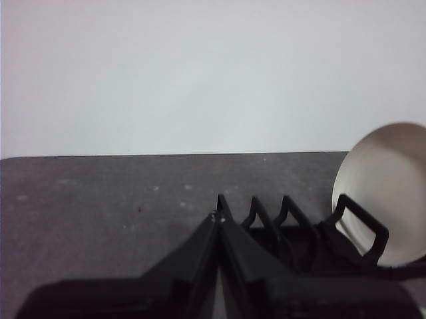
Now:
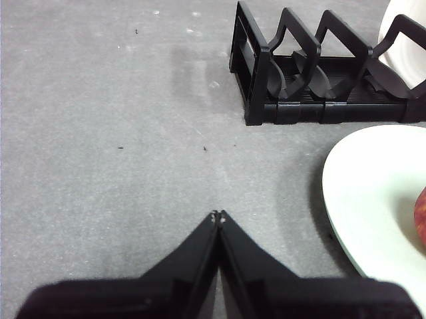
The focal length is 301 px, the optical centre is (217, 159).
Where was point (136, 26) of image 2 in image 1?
[139, 204]
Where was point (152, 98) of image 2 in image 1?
hidden
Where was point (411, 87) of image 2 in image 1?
[362, 253]
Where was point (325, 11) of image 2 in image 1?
[285, 197]
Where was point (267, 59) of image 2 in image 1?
hidden
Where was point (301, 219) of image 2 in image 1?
out of view
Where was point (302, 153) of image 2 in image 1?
out of view
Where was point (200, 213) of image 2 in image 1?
out of view
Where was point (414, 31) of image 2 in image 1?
[355, 208]
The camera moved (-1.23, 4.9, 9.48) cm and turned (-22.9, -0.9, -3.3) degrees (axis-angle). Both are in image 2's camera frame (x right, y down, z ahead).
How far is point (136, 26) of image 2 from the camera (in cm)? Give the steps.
Match in image 1: (139, 204)
Lens distortion: small
Without the rotation = (139, 204) rotated by (22.9, 0.9, 3.3) degrees = (143, 77)
Parallax in y = 77 - 26 = 51 px
Pixels from centre = 77 - 159 = -82 px
Depth = (focal length * move down - pixels from centre * move ahead) / parallax = (301 * 4.9 - (-82) * 9.48) / 51 = (1474.9 - (-777.36)) / 51 = 2252.26 / 51 = 44.2 cm
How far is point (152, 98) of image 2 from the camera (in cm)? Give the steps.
Match in image 1: hidden, so can't triangulate
Depth ≈ 32.3 cm
